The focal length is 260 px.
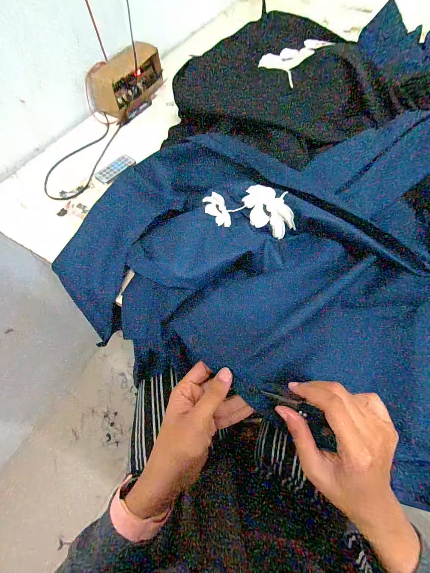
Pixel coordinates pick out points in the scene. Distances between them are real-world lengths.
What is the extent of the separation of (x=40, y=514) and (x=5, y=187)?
4.215 feet

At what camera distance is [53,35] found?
0.518 metres

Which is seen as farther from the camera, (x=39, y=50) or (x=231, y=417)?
(x=39, y=50)

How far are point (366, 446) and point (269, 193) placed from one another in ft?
1.058

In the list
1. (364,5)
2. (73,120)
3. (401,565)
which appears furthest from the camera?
(364,5)

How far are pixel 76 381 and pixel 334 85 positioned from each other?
121.0 cm

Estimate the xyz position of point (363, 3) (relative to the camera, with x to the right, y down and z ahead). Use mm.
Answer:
(446, -850, 781)

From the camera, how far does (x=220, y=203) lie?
1.333ft

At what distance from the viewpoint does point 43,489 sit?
109.6cm

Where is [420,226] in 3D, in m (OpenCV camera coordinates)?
(0.319, -0.093, 0.404)

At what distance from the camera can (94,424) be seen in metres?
1.109

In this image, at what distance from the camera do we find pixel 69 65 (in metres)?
0.564

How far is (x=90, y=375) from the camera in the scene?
1.075m

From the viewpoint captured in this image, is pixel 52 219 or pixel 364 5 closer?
pixel 52 219

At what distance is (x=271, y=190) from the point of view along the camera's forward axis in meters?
0.385

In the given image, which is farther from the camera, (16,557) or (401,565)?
(16,557)

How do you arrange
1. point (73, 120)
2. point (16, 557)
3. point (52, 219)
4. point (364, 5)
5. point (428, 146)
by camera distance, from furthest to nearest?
point (16, 557) → point (364, 5) → point (73, 120) → point (52, 219) → point (428, 146)

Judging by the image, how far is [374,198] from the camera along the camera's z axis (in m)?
0.417

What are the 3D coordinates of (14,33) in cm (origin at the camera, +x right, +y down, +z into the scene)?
(-36.1, -45.5, 46.8)

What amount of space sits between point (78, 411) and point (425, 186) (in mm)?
1296

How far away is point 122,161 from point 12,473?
1.253 metres

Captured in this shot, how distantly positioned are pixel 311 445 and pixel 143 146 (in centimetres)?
62.2

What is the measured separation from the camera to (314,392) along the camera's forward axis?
241mm
